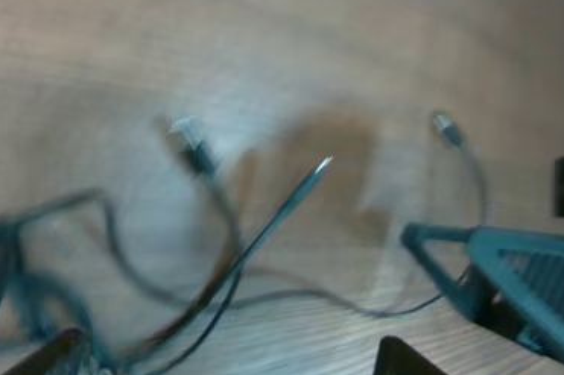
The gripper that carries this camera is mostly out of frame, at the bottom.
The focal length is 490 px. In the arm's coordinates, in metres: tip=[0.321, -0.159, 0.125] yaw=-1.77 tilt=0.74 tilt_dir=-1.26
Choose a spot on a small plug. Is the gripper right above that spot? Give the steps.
Small plug: pixel (186, 134)
Going straight down, the gripper lands at: (24, 230)
Offset right in the image: about 0.080 m
Offset up in the image: about 0.040 m
Image right, in the arm's axes = (cos(yaw), sin(yaw)) = (cos(-1.77), sin(-1.77)) = (-0.198, -0.980)
Image up, in the arm's axes = (-sin(yaw), cos(yaw)) = (0.980, -0.198)
Move = offset right * image right + offset up * image up = 0.080 * (-0.198, -0.980) + 0.040 * (0.980, -0.198) = (0.023, -0.086) m
Target = tip + move = (0.321, -0.159) + (0.023, -0.086) = (0.344, -0.245) m
Distance to move = sqrt(0.023^2 + (-0.086)^2) = 0.089 m
Lined up (within 0.02 m)? 0.089 >= 0.02, so no
